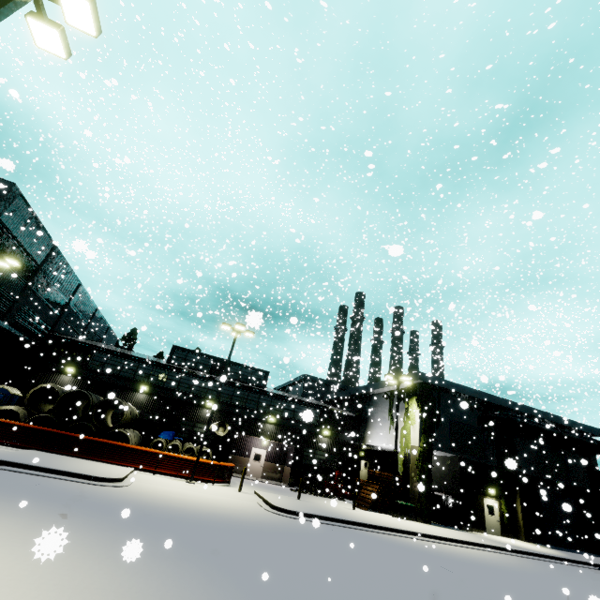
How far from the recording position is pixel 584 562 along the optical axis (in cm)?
1952

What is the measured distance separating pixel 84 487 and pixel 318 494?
1880 centimetres

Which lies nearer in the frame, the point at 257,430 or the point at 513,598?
the point at 513,598

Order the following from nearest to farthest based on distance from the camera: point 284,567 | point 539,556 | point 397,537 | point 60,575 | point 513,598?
point 60,575, point 284,567, point 513,598, point 397,537, point 539,556

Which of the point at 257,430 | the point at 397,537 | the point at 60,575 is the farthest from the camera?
the point at 257,430

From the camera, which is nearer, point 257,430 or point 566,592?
point 566,592

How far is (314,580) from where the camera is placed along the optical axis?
7.48 metres

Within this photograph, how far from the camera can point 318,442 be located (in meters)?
30.3

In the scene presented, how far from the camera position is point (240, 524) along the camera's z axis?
11.3 m

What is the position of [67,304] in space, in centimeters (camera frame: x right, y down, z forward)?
(-2558, 46, 3294)

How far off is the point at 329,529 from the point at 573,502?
28.3m

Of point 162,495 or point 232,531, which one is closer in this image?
point 232,531

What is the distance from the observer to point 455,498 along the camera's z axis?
77.1ft

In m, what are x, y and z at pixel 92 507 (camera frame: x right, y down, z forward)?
(-6.54, 6.54, 9.45)

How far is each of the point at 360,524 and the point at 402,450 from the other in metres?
11.2

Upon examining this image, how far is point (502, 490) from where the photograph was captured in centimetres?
2492

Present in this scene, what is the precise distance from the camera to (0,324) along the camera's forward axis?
21.8 meters

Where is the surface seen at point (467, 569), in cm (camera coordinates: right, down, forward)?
(669, 1078, 1200)

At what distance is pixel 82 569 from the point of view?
18.5 ft

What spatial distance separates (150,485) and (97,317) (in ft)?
115

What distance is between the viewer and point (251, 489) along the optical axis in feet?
67.4

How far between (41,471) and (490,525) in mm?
29917

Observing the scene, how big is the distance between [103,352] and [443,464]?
31567mm
